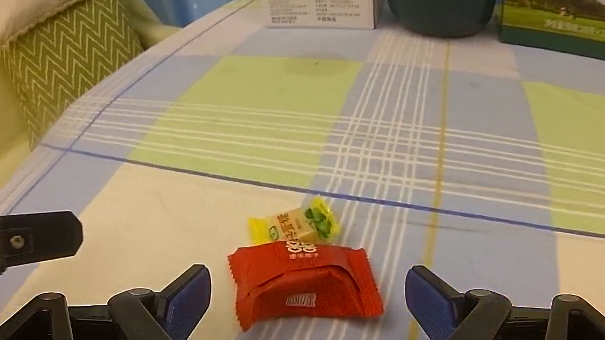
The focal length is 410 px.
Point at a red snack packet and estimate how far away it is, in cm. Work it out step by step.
Location: (286, 278)
Opposite edges: (237, 288), (372, 274)
Span in pixels = √((372 − 237)² + (288 − 274)²) = 136 px
True span ≈ 6.2 cm
Distance = focal length × true span / span in pixels = 410 × 6.2 / 136 = 18.7 cm
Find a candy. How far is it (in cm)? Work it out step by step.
Location: (307, 224)
Opposite edges: (251, 242), (334, 215)
Span in pixels = √((334 − 251)² + (242 − 215)²) = 87 px
True span ≈ 4.5 cm
Distance = focal length × true span / span in pixels = 410 × 4.5 / 87 = 21.2 cm
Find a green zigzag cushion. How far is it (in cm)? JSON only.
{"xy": [51, 65], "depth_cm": 87.3}
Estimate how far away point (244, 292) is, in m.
0.172
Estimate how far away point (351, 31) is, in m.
0.435
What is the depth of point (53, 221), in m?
0.137
